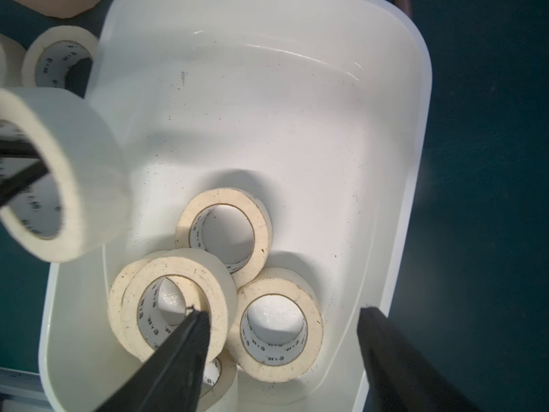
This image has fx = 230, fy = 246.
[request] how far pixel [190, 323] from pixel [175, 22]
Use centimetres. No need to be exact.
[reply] Approx. 31 centimetres.
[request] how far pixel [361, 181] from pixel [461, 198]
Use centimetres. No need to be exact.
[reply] Approx. 13 centimetres.
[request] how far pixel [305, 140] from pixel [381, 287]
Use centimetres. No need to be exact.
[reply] Approx. 18 centimetres.
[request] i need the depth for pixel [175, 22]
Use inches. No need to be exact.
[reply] Approx. 11 inches.
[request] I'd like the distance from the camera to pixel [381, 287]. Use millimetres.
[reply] Approx. 227 millimetres.
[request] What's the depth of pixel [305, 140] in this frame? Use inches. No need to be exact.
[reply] Approx. 12 inches.
